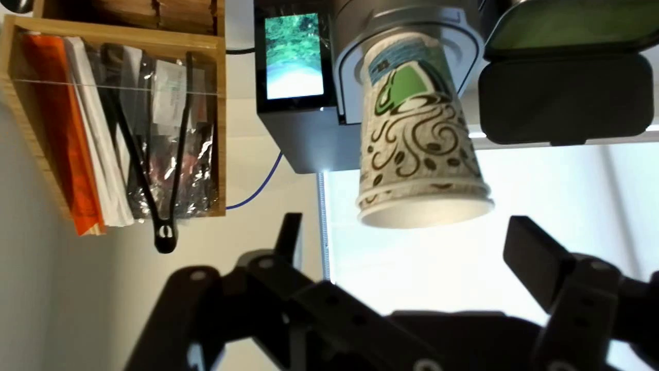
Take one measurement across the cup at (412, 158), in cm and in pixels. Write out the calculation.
Physical span ≈ 14.0 cm
Edges: (383, 39), (429, 225)
Span in the image = √((429 − 383)² + (225 − 39)²) = 192 px
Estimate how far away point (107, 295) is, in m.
0.937
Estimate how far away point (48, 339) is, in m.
0.909
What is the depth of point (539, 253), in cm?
13.4
